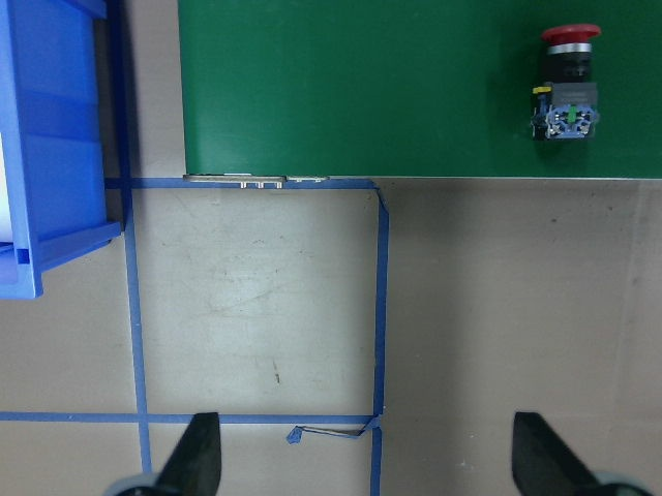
Question: What's the distance to the spot at pixel [603, 191] from the camera position?
Options: 788 mm | 2399 mm | 452 mm | 1375 mm
Answer: 452 mm

Question: Could you estimate how far the spot at pixel [19, 447] is from the camera?
Options: 511 mm | 2270 mm | 1077 mm | 4784 mm
Answer: 511 mm

Question: How far apart, point to point, are the spot at pixel [369, 431] and the spot at pixel [603, 191]?
Options: 684 mm | 333 mm
Answer: 333 mm

